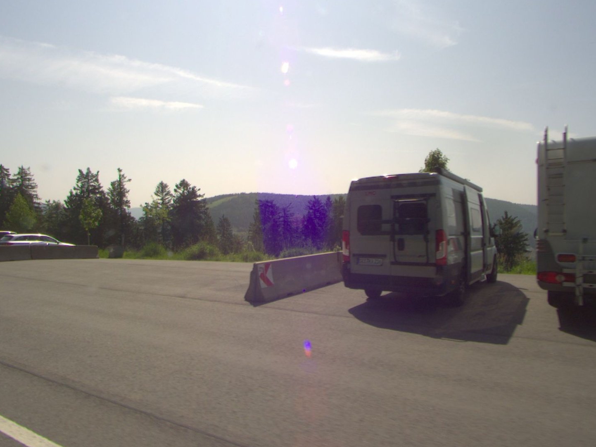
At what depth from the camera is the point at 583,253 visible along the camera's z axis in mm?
6324

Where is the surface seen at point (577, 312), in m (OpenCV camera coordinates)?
(5.07, 1.56, 7.38)

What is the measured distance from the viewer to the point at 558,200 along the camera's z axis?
6.48 metres

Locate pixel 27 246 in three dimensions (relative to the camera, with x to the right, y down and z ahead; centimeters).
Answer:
(-1514, 125, 2256)

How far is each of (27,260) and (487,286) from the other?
22.0 m

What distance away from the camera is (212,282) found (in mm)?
11658

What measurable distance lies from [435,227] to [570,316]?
2789 millimetres

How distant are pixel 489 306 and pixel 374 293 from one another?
2.27m

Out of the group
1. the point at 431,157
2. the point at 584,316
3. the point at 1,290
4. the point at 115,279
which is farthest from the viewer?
the point at 431,157

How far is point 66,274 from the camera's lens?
14.1 meters

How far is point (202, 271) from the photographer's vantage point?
14.8m

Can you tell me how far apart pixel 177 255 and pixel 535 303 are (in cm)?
2038

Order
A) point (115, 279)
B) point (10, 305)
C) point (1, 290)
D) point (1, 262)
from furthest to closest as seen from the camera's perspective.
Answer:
point (1, 262) → point (115, 279) → point (1, 290) → point (10, 305)

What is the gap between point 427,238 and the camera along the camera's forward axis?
6.95 meters

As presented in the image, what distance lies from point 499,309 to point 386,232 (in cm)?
261

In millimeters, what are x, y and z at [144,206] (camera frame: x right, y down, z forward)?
(-10795, -1162, 28413)

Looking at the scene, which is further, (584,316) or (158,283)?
(158,283)

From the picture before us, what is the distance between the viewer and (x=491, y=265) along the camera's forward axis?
1059cm

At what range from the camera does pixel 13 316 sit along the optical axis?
23.6ft

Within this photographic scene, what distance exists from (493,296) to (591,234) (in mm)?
3172

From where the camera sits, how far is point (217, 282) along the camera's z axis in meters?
11.7

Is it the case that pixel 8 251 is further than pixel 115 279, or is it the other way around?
pixel 8 251
